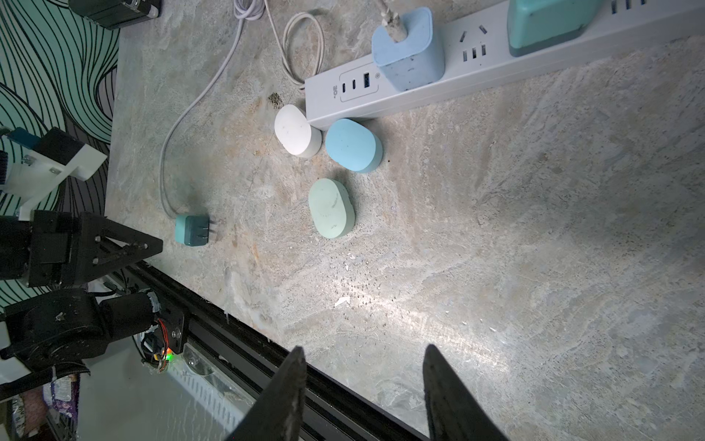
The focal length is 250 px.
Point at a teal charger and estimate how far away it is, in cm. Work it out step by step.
Pixel: (544, 23)
Edges: (507, 28), (584, 28)
Size in pixels = 584 - 507 = 77 px
Real size ~ 4.6 cm
Depth = focal length * real size / size in pixels = 250 * 4.6 / 77 = 14.9 cm
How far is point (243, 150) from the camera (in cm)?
34.3
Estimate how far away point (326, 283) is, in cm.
28.3
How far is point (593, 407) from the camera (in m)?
0.181
